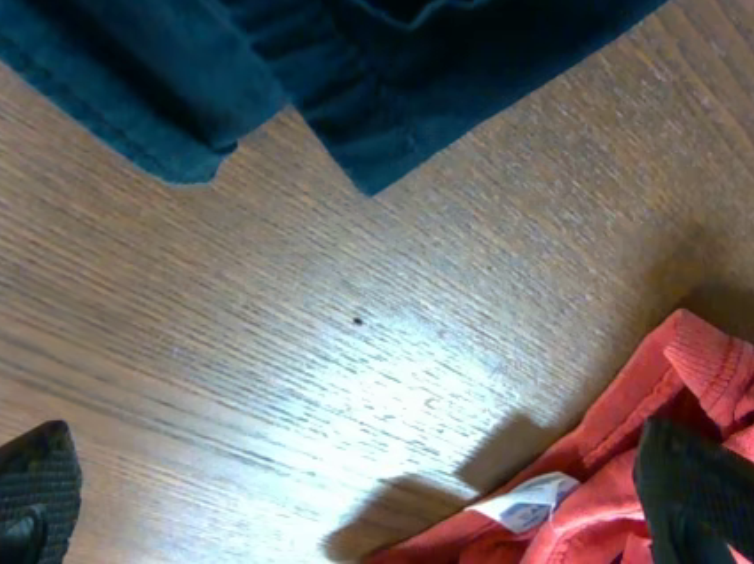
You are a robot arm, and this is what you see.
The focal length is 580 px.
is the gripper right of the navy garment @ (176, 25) yes
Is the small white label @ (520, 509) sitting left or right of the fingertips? right
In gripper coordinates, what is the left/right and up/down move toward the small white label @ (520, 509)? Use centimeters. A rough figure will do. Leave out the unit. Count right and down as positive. [6, 10]
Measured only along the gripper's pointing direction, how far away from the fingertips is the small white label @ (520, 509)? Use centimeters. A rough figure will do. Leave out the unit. 7
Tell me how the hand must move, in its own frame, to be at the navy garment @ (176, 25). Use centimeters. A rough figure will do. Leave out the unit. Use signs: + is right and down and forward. [-3, -6, 2]
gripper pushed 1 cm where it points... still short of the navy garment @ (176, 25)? yes
